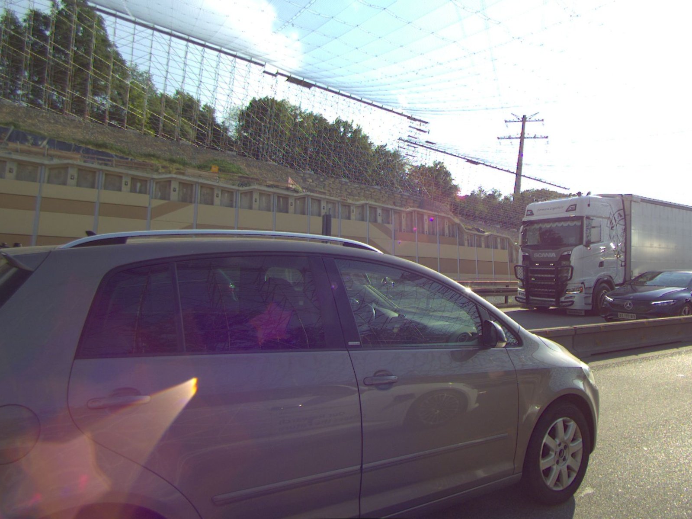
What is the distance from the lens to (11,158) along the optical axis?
143ft

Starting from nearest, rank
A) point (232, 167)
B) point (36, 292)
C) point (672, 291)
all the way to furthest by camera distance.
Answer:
point (36, 292) → point (672, 291) → point (232, 167)

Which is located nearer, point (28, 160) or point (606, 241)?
point (606, 241)

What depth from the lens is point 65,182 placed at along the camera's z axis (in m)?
45.3

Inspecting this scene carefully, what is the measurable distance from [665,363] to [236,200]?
52743 millimetres

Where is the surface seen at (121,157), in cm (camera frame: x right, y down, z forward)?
(-2578, -1129, 5021)

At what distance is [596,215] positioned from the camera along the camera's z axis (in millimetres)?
13572

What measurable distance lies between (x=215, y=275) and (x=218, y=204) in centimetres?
5389

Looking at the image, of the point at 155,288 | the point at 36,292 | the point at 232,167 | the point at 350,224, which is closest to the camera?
the point at 36,292

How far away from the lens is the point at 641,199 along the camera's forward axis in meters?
14.7

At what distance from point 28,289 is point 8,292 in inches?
6.0

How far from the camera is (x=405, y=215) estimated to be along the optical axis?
70.3 m

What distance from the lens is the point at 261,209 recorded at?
184ft

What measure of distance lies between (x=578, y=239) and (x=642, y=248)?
12.3 feet

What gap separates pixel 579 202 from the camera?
13270 mm

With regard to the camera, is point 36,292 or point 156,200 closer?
point 36,292

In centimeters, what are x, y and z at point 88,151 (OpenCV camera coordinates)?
(-2838, -1149, 4840)

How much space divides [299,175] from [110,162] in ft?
114

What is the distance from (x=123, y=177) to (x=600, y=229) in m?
48.6

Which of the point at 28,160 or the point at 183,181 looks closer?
the point at 28,160

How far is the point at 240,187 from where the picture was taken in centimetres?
5534

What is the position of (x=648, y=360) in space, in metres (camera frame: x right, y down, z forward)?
(4.90, 1.57, 6.67)

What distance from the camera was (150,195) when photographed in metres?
49.2
